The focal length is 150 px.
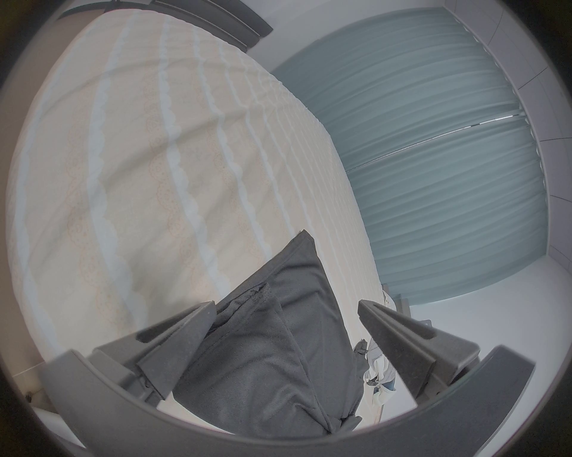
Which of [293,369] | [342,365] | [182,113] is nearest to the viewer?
[182,113]

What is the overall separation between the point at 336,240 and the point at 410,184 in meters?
1.343

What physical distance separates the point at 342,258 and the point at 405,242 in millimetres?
1380

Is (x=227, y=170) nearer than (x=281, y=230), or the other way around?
(x=227, y=170)

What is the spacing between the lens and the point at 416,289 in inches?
55.18

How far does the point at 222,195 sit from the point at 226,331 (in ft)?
0.473

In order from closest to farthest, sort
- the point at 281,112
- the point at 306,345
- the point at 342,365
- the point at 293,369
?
the point at 293,369, the point at 306,345, the point at 342,365, the point at 281,112

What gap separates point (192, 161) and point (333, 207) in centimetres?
47.5

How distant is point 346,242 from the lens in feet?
1.817

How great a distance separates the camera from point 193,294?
11.7cm

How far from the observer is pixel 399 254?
4.619 feet

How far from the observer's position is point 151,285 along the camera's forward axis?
3.61 inches

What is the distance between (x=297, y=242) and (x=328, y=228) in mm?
189

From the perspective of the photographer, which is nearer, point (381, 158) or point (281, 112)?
point (281, 112)

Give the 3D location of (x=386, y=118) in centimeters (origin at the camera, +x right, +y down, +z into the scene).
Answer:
(96.6, -105.0, 111.9)

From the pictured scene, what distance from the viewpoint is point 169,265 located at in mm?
107

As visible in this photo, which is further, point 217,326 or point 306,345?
point 306,345

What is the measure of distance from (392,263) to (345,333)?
1.548 m

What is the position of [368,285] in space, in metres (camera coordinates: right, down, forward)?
(0.442, 0.303, 0.742)

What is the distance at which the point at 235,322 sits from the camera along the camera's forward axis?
13.4 cm

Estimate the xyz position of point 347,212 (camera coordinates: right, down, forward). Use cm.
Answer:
(30.4, -8.1, 72.9)

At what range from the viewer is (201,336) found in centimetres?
7.3

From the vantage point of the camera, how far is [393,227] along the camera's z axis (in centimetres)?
136.9
